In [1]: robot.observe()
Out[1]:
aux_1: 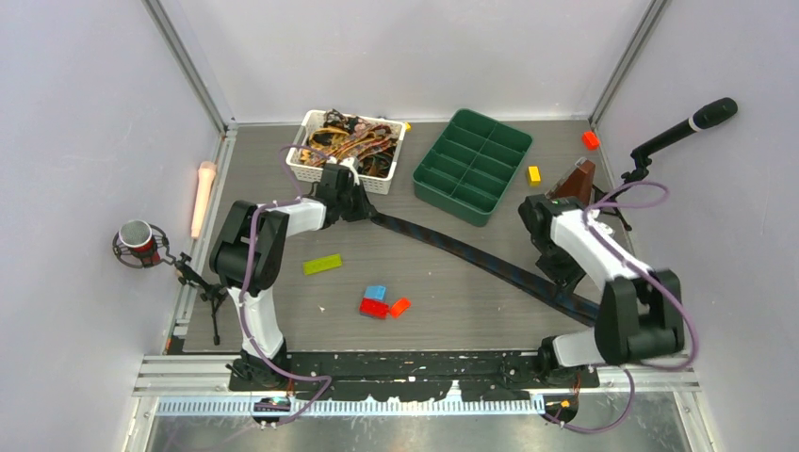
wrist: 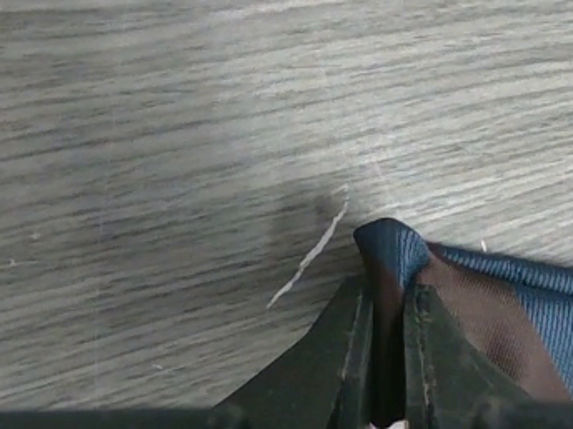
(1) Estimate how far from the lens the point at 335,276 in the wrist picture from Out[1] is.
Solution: roughly 150 mm
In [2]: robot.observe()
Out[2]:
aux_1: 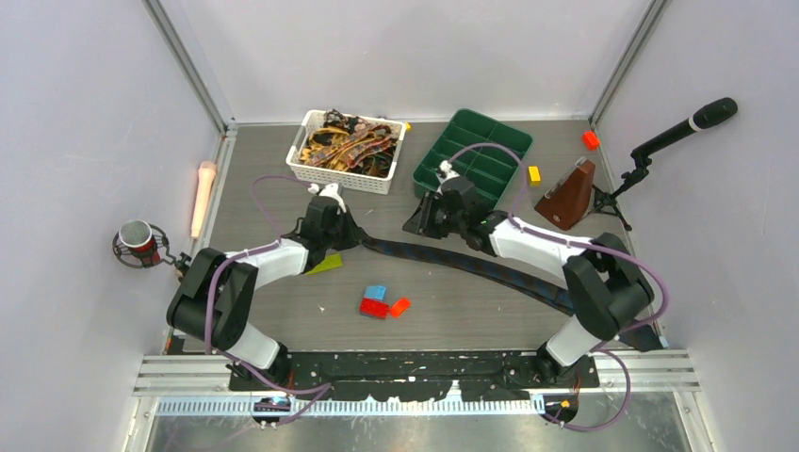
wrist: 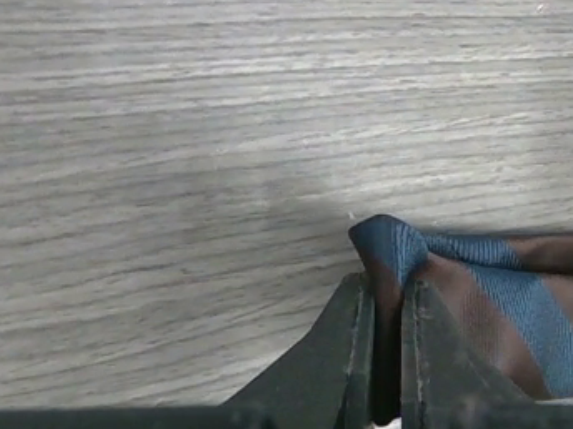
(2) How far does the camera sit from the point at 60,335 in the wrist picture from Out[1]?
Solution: roughly 135 mm
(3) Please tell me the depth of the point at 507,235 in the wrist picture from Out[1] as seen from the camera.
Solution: roughly 162 mm
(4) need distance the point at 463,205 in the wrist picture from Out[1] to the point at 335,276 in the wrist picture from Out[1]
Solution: roughly 33 mm
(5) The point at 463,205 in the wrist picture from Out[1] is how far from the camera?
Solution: roughly 157 mm
